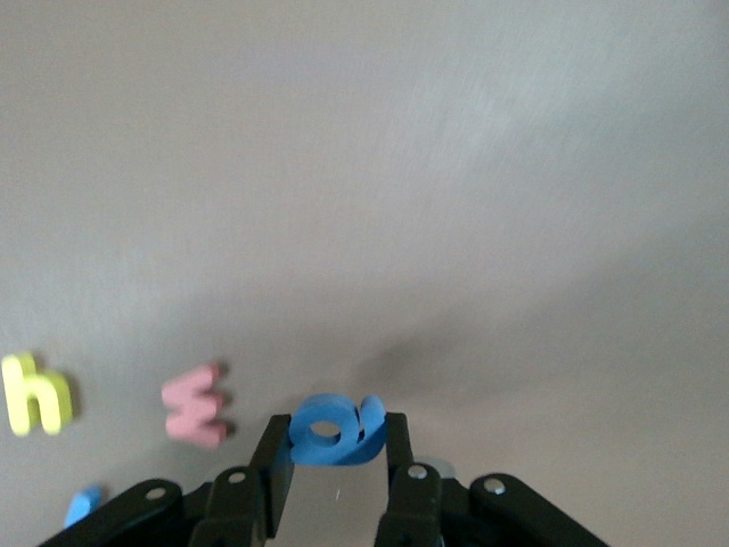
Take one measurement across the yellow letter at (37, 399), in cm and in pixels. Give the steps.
Physical span ≈ 3.4 cm
Edges: (31, 355), (42, 426)
Span in pixels = √((42 - 31)² + (426 - 355)²) = 72 px
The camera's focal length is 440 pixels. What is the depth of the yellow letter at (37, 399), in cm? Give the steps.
Distance from the camera = focal length × physical span / span in pixels = 440 × 3.4 / 72 = 20.8 cm
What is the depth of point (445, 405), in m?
0.195
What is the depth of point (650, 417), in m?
0.192
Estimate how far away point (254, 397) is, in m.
0.198
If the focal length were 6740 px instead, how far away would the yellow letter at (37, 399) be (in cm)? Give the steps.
Distance from the camera = focal length × physical span / span in pixels = 6740 × 3.4 / 72 = 318.3 cm
